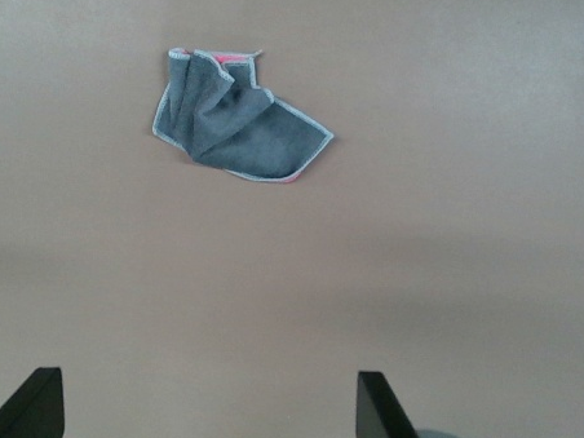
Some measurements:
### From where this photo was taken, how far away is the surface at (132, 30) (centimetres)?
About 52.6 centimetres from the camera.

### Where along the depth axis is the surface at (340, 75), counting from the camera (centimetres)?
It's about 55.7 centimetres away.

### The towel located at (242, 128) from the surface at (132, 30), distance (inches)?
It's about 6.4 inches.

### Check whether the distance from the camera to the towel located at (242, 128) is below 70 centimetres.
yep

